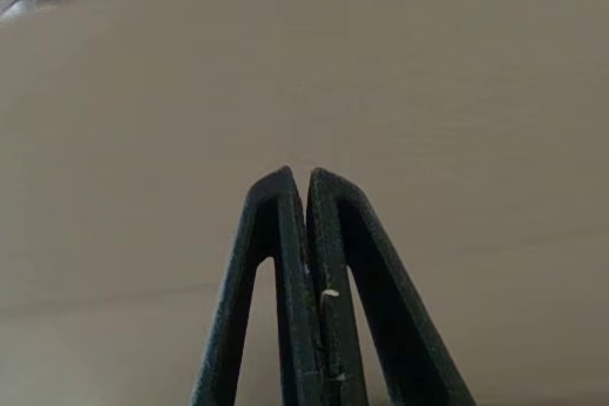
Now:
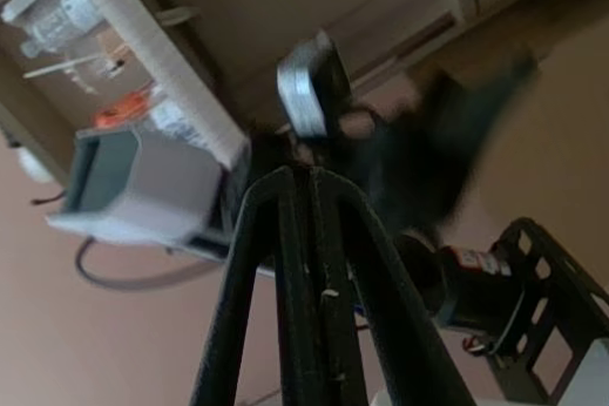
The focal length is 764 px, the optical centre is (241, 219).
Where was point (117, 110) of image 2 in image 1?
hidden
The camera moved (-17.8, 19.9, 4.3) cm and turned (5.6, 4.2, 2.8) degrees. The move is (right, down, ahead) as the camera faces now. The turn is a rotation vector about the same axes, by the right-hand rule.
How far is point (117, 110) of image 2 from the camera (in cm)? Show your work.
Match in image 1: hidden, so can't triangulate
Estimated depth: about 147.4 cm
